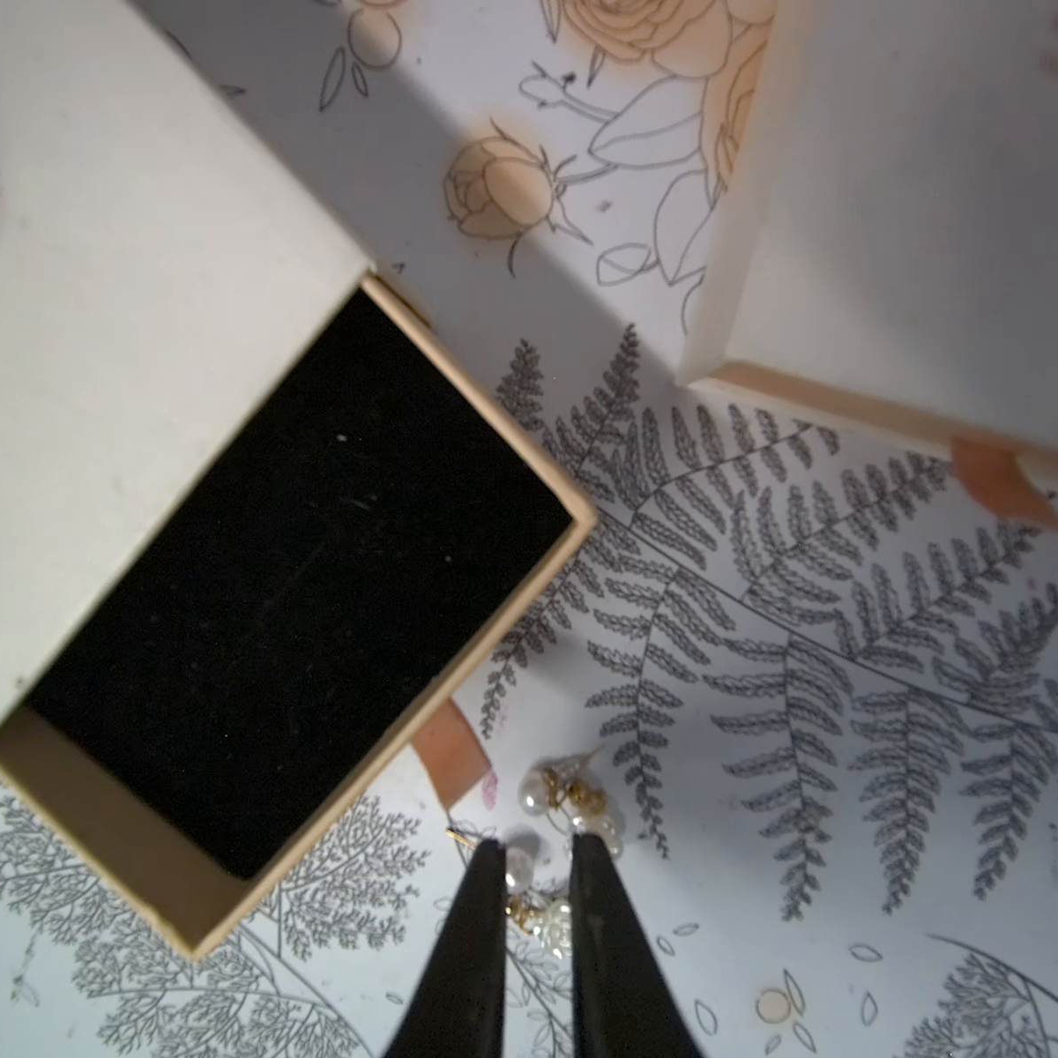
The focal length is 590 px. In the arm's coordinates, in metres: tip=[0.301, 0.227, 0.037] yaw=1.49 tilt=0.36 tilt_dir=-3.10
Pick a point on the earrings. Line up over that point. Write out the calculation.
Earrings: at (569, 795)
Going straight down, the gripper lands at: (541, 791)
Error right in the image ≈ 0.006 m
Error up in the image ≈ -0.001 m
Image right, in the arm's axes = (cos(yaw), sin(yaw)) = (cos(1.49), sin(1.49)) = (0.081, 0.997)
Image up, in the arm's axes = (-sin(yaw), cos(yaw)) = (-0.997, 0.081)
Move = error right × image right + error up × image up = 0.006 × (0.081, 0.997) + (-0.001) × (-0.997, 0.081) = (0.001, 0.006) m
Target = tip + move = (0.301, 0.227) + (0.001, 0.006) = (0.302, 0.233) m
Length of the move = √(0.001² + 0.006²) = 0.006 m
Lined up before moving (within 0.02 m)? 0.006 < 0.02, so yes
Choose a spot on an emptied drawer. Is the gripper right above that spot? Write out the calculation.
Emptied drawer: at (301, 588)
Going straight down, the gripper lands at: (541, 791)
Error right in the image ≈ -0.039 m
Error up in the image ≈ 0.042 m
Image right, in the arm's axes = (cos(yaw), sin(yaw)) = (cos(1.49), sin(1.49)) = (0.081, 0.997)
Image up, in the arm's axes = (-sin(yaw), cos(yaw)) = (-0.997, 0.081)
Move = error right × image right + error up × image up = -0.039 × (0.081, 0.997) + 0.042 × (-0.997, 0.081) = (-0.045, -0.035) m
Target = tip + move = (0.301, 0.227) + (-0.045, -0.035) = (0.256, 0.192) m
Length of the move = √((-0.045)² + (-0.035)²) = 0.057 m
Lined up (within 0.02 m)? 0.057 ≥ 0.02, so no
